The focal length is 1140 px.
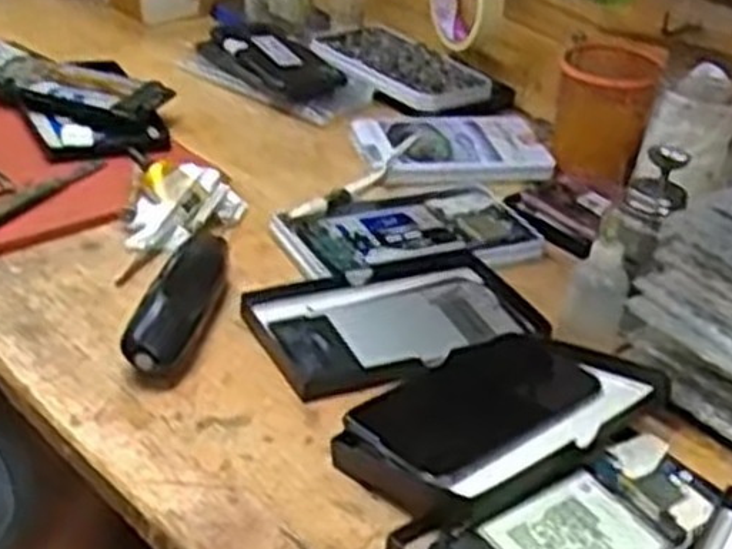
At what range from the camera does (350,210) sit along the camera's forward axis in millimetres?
803

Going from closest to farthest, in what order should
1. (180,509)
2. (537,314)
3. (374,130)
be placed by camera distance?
(180,509) → (537,314) → (374,130)

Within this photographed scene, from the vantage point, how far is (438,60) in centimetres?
102.4

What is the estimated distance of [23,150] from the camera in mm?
841

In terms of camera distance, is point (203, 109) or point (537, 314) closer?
point (537, 314)

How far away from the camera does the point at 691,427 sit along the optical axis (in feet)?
2.142

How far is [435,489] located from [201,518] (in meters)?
0.116

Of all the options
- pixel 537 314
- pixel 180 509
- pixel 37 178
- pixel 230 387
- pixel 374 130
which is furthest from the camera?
pixel 374 130

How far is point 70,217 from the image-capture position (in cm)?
77.4

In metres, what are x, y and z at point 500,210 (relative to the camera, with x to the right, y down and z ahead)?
(0.098, -0.047, 0.829)

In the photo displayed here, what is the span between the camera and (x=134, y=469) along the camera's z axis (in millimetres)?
584

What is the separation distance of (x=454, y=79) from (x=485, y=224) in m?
0.237

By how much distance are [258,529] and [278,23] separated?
65.0cm

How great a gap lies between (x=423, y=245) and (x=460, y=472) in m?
0.236

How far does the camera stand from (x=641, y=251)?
2.335 ft

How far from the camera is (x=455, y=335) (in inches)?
27.35

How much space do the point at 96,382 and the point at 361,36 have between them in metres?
0.528

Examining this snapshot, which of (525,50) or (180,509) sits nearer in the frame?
(180,509)

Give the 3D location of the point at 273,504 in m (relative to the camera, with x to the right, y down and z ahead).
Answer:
(-0.047, 0.116, 0.574)

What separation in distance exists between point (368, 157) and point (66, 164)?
225mm

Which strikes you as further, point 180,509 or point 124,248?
point 124,248

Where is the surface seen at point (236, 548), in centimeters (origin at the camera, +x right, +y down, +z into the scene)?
(-6.2, 13.2, 54.6)

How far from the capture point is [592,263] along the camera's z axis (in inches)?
26.26
